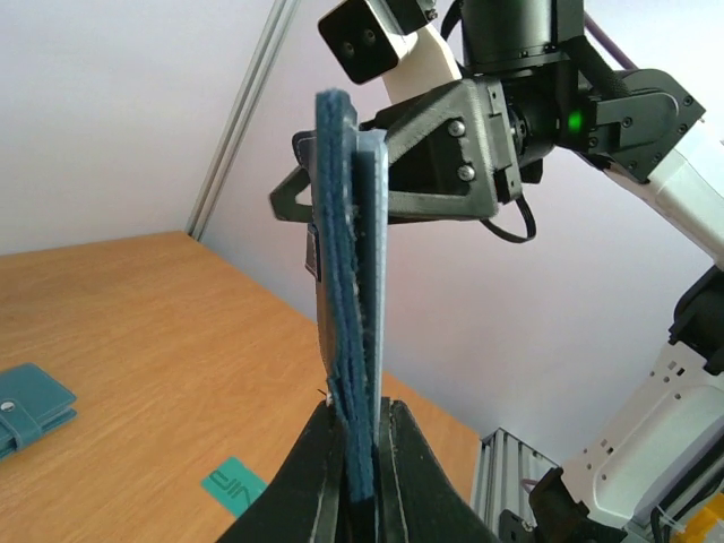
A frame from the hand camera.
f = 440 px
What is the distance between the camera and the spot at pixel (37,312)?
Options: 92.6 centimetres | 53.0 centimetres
53.0 centimetres
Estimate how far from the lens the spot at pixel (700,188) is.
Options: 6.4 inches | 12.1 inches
12.1 inches
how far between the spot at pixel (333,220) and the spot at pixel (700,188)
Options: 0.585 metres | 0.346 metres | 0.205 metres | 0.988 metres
0.346 metres
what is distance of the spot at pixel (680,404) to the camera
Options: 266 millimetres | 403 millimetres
403 millimetres
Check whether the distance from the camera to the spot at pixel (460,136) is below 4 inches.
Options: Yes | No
No
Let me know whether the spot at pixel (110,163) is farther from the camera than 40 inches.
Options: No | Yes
No
